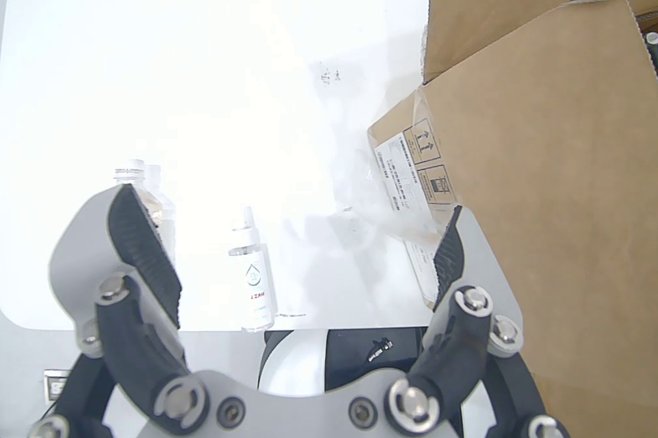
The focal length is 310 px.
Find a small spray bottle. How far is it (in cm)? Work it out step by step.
Pixel: (250, 273)
Endpoints: (238, 220), (261, 331)
Size in pixels = sqrt((261 - 238)^2 + (331 - 220)^2) = 113 px
True size ≈ 12.4 cm
Depth = focal length * true size / size in pixels = 310 * 12.4 / 113 = 34.0 cm
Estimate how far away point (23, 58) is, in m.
0.364
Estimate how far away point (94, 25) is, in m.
0.370
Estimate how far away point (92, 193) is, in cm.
36.7
